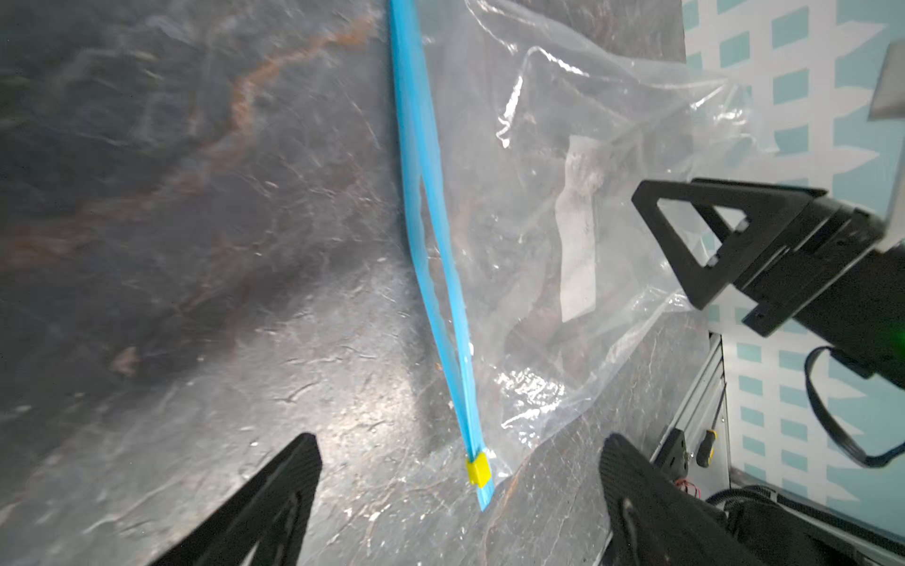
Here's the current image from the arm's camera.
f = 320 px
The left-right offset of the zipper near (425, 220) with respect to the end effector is 0.6 inches left.
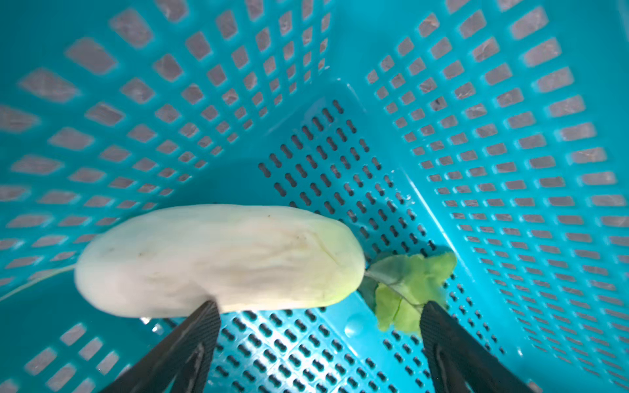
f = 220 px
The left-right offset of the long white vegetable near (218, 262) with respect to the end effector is 1.7 inches left.
